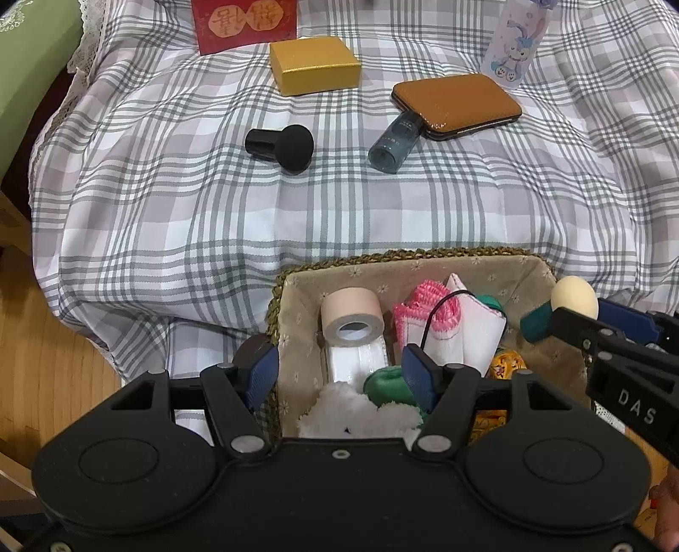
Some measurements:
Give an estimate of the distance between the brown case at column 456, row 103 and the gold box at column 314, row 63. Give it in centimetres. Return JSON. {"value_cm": 15}
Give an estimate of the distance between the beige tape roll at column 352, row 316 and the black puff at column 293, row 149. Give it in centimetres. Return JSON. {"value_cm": 14}
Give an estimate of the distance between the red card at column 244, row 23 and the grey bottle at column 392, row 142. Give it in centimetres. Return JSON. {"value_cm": 29}
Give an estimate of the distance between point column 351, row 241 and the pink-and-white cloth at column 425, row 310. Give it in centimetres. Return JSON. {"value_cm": 7}
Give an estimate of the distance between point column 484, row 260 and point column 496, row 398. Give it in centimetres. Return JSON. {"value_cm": 17}
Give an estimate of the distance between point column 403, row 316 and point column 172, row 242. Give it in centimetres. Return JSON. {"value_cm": 19}
